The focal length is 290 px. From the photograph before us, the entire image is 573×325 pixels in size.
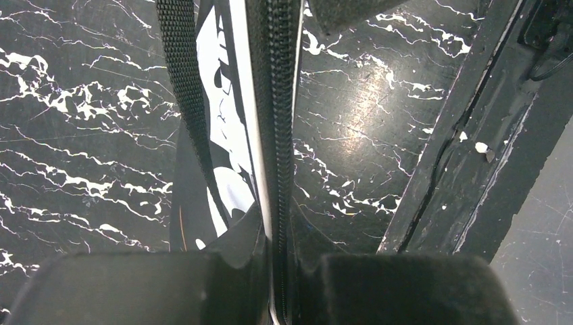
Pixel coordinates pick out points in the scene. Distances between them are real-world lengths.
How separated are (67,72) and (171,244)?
0.257 meters

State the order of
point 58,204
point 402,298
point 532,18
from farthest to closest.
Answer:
1. point 58,204
2. point 532,18
3. point 402,298

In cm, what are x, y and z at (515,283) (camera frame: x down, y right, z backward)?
(16.7, 33.5, -41.2)

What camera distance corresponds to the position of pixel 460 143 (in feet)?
1.239

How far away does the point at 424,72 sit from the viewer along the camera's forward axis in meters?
0.359

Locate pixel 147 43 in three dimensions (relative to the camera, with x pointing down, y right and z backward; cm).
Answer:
(-14.9, -16.3, -35.6)

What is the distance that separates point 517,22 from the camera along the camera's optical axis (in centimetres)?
34.7

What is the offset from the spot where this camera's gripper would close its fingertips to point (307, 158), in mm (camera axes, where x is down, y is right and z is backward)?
(-27, 36, -232)

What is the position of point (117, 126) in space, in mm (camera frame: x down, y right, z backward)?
(-51, -212, -376)

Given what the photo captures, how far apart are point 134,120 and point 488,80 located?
45.0cm

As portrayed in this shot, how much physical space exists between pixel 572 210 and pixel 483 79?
22.1 centimetres

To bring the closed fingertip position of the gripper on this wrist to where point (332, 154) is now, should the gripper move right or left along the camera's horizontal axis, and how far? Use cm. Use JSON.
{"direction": "right", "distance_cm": 6.8}

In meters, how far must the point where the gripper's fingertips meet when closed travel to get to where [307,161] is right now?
0.237

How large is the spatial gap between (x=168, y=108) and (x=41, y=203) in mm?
226

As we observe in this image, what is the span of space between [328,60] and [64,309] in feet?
1.203

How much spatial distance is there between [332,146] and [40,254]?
438 millimetres

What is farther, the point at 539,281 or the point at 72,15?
the point at 539,281

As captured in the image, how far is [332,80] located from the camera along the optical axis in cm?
36.2

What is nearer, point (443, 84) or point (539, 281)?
point (443, 84)

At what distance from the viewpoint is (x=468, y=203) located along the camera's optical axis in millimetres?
392

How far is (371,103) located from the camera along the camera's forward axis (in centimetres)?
36.7

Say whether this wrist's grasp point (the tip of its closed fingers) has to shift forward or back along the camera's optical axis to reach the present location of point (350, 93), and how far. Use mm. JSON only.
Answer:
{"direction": "forward", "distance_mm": 216}

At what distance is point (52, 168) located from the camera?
38.8 cm

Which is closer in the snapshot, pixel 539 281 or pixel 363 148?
pixel 363 148

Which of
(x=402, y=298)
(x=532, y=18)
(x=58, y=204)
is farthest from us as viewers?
(x=58, y=204)

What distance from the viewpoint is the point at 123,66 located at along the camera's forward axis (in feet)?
1.187

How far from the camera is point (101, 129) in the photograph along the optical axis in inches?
14.86
